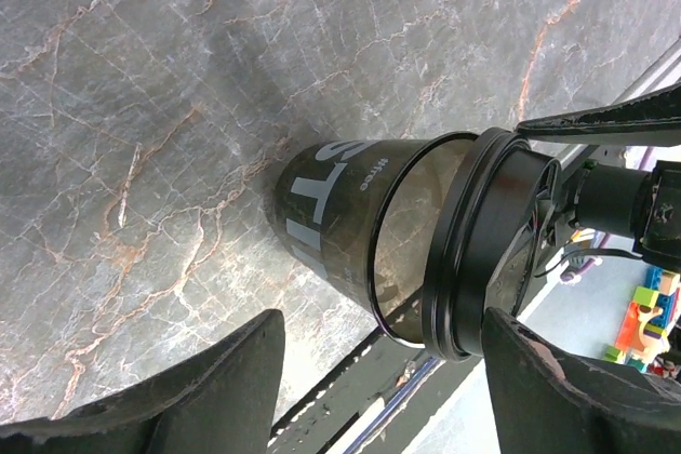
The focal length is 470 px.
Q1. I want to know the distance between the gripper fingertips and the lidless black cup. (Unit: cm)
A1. 5.2 cm

